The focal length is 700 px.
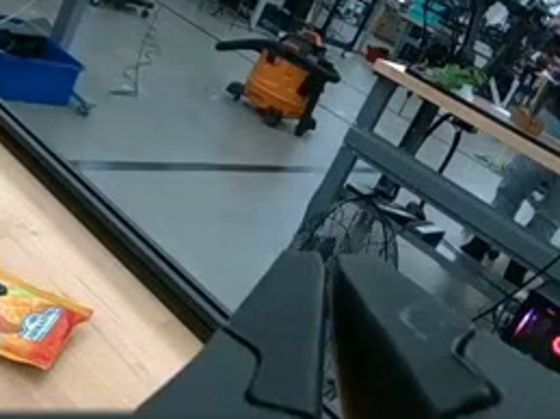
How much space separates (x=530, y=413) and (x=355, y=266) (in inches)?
1.46

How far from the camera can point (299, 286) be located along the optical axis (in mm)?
87

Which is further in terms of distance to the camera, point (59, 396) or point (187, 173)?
point (187, 173)

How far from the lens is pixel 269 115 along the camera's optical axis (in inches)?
169.23

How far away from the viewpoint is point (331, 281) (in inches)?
3.60

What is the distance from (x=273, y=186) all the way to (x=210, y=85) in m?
1.299

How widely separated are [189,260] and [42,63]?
1.070 meters

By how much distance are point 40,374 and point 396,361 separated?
321 millimetres

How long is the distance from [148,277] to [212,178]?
2.590 metres

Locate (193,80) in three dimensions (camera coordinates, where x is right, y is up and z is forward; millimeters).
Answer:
(-533, 791, 4224)

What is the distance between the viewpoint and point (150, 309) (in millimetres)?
450

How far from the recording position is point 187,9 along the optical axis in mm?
5003

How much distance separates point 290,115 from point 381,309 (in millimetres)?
4126

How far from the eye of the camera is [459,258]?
2.816 meters

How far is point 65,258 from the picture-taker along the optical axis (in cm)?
45.7

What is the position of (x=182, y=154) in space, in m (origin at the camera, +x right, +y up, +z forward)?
(-0.438, 0.250, 3.113)

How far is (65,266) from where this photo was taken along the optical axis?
0.447 metres

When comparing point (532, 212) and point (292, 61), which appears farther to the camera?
point (292, 61)

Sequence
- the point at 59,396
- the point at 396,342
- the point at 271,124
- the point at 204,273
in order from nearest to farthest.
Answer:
the point at 396,342, the point at 59,396, the point at 204,273, the point at 271,124

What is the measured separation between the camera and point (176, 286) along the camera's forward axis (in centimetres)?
46.3

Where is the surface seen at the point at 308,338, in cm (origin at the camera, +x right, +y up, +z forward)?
(0.3, -1.3, 7.3)

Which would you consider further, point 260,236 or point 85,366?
point 260,236

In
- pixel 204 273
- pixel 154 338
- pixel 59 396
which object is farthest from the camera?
pixel 204 273
